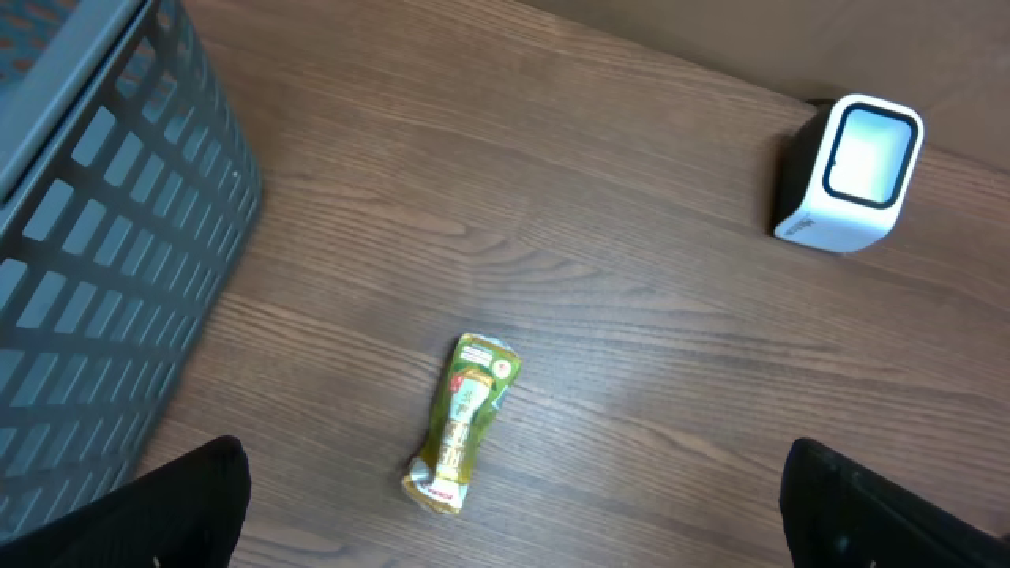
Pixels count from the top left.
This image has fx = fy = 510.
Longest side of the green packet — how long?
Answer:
Estimated 13.5 cm.
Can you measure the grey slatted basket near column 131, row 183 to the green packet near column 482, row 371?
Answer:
Close to 25.1 cm.
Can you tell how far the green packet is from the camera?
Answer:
Maybe 39.8 cm.
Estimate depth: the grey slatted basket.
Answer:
Around 25.3 cm.
